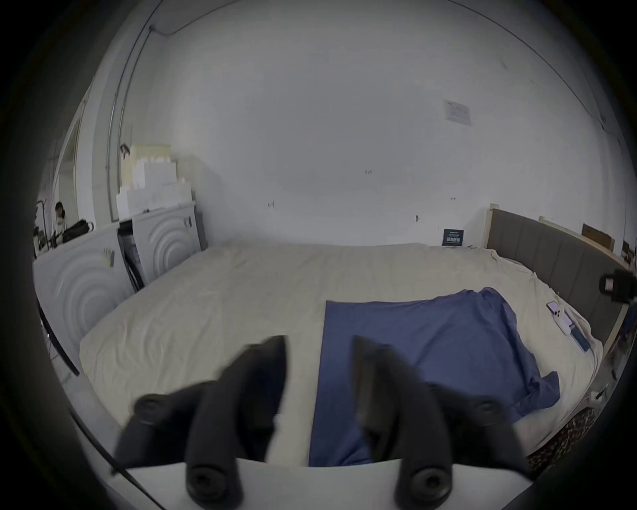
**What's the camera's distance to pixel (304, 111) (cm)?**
~97.9 cm.

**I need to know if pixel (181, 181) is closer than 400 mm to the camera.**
No.

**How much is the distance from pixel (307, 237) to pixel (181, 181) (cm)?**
~105.4 cm.

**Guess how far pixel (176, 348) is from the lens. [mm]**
~373 mm.

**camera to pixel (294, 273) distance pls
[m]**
~0.800 m.

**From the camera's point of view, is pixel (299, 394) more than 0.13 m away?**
Yes.

